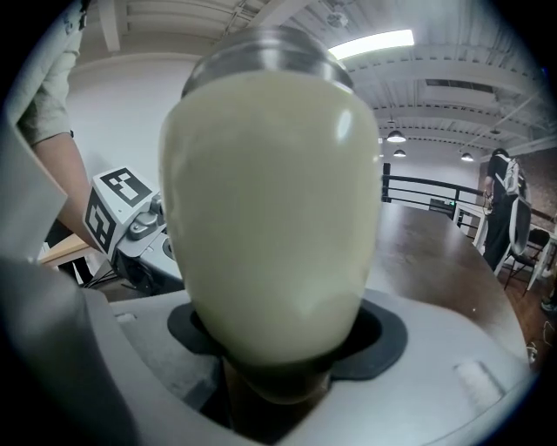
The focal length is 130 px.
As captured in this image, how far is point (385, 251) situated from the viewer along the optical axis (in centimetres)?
22.7

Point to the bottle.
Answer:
[269, 218]

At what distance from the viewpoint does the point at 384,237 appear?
28.4 cm

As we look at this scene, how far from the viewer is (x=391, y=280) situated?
153 mm

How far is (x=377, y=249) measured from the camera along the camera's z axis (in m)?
0.24

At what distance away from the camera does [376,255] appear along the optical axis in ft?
0.72

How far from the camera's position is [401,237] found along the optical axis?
0.27 m

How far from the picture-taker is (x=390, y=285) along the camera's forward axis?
146mm
